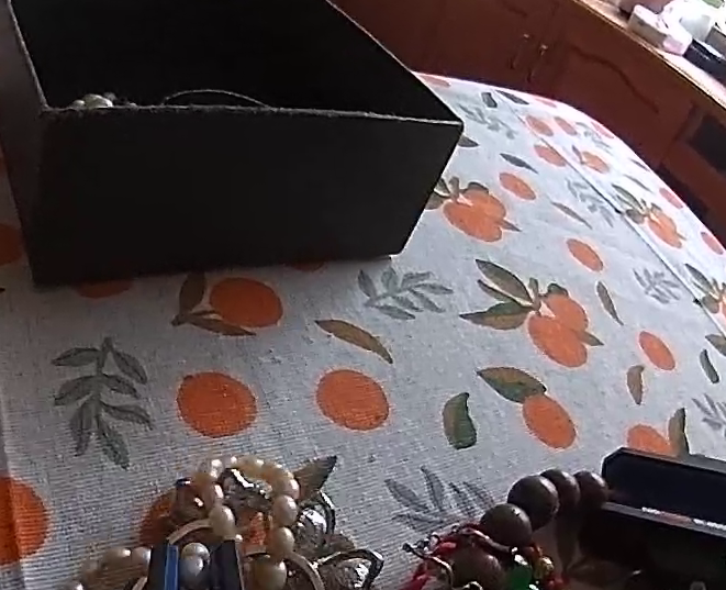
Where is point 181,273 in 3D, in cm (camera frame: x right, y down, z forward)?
(-5.3, -0.7, 19.4)

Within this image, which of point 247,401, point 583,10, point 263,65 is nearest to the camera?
point 247,401

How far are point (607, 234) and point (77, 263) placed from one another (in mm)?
263

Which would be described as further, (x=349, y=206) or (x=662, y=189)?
(x=662, y=189)

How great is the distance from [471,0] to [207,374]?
1622mm

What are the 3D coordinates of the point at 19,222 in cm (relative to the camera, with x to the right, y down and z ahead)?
(-10.2, -2.4, 18.5)

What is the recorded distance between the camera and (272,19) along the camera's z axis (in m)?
0.274

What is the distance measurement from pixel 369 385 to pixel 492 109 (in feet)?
0.850

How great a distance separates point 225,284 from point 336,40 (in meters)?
0.116

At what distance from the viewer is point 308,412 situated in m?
0.174

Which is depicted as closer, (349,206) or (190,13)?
(349,206)

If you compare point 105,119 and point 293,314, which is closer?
point 105,119

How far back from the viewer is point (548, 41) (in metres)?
1.426

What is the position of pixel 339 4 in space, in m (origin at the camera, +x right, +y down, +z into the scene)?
(-0.029, -0.880, 1.929)

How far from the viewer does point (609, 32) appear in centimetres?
130.4

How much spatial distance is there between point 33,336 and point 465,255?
0.532ft

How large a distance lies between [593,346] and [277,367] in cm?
13.4

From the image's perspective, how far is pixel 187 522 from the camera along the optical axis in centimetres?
13.2

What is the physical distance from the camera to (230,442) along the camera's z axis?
0.158 meters

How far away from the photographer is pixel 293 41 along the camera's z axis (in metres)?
0.272

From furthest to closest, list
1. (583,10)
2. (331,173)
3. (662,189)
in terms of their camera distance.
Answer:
1. (583,10)
2. (662,189)
3. (331,173)

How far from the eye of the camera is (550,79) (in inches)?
56.92

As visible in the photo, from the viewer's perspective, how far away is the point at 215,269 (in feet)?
0.658
